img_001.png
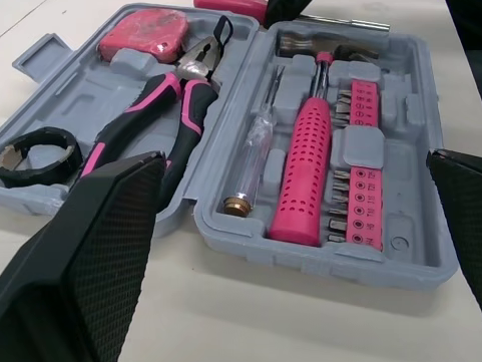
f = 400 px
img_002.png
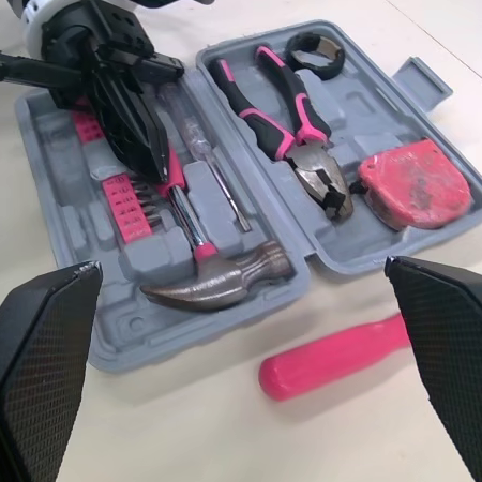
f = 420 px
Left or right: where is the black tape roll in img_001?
left
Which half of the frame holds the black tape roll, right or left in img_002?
right
